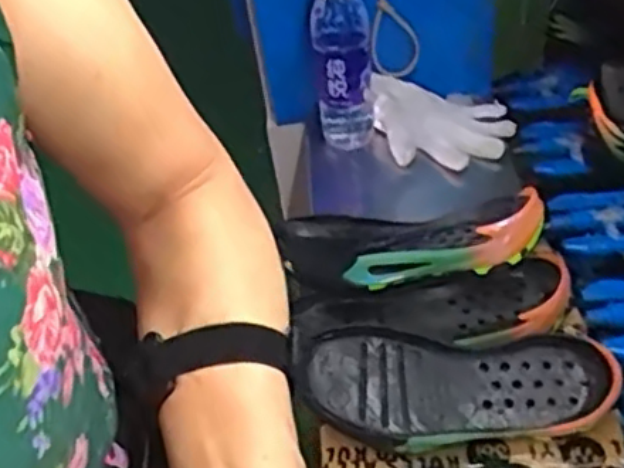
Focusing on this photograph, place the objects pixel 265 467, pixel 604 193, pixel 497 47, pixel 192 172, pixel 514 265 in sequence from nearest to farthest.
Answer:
pixel 265 467 → pixel 192 172 → pixel 514 265 → pixel 604 193 → pixel 497 47

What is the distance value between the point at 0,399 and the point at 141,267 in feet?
0.60

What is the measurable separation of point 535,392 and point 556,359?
3.3cm

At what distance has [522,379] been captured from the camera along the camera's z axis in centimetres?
66.9

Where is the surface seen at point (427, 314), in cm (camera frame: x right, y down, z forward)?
(10.6, 7.4, 75.7)

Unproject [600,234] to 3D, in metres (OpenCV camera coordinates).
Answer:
(0.309, 0.001, 0.881)

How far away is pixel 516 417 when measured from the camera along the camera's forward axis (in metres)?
0.66

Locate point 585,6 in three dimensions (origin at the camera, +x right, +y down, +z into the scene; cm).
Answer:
(35.0, -29.2, 105.4)

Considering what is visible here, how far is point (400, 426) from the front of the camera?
669mm

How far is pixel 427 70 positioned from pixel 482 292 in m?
0.36

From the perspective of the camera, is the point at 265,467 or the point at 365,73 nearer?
the point at 265,467

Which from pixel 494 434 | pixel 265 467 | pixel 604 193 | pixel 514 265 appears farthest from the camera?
pixel 604 193

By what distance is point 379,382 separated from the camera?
68.2cm

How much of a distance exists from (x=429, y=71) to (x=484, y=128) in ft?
0.34

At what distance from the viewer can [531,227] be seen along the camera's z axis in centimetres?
72.9

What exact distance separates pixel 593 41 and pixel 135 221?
835mm

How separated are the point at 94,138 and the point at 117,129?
16 millimetres

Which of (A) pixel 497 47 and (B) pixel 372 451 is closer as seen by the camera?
(B) pixel 372 451

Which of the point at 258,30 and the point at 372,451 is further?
the point at 258,30

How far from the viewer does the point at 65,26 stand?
0.31m

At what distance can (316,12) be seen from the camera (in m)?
0.92

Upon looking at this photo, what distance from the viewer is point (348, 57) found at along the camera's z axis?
93.6 centimetres

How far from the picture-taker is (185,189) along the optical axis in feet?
1.32
